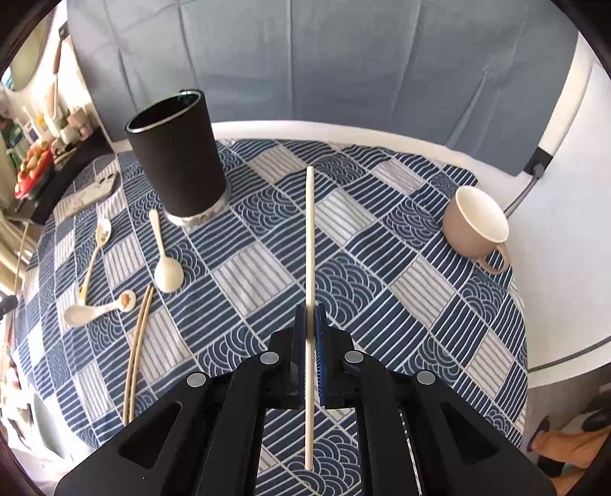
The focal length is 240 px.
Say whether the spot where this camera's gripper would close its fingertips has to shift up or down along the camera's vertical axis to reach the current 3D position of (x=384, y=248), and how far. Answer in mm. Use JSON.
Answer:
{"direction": "up", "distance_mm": 43}

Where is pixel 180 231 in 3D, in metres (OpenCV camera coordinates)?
(-0.179, -0.032, 0.305)

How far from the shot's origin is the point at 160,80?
0.34 metres

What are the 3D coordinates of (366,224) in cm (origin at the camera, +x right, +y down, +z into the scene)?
(8.5, -4.0, 31.3)

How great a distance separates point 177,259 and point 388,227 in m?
0.29

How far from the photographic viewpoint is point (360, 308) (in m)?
0.26

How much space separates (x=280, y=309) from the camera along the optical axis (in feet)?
0.83

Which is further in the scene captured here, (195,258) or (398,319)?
(195,258)

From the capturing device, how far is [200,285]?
264mm

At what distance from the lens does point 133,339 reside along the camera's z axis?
0.720 feet

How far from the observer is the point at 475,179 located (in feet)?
1.27

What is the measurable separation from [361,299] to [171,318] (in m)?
0.23

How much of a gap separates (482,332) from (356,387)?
0.28m

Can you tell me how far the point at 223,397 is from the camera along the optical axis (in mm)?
63

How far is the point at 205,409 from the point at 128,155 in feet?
2.00

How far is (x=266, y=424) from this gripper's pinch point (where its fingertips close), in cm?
15.3

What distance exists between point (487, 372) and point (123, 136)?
948 millimetres

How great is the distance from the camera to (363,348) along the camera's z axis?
9.11 inches

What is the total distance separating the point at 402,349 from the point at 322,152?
34.1 centimetres

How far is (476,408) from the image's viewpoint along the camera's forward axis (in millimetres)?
183

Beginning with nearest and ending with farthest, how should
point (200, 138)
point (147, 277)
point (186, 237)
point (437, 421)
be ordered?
point (437, 421), point (200, 138), point (147, 277), point (186, 237)

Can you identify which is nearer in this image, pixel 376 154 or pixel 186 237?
pixel 186 237

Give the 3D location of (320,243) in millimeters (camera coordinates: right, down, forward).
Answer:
(20, -13, 298)

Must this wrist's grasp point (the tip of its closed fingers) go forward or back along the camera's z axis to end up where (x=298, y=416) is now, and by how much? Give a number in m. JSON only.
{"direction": "forward", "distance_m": 0.066}

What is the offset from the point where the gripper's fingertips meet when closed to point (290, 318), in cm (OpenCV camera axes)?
(-1.7, 3.4, 11.9)

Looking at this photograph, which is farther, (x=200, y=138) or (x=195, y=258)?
(x=195, y=258)

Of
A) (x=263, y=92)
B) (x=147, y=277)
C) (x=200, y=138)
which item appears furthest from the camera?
(x=263, y=92)
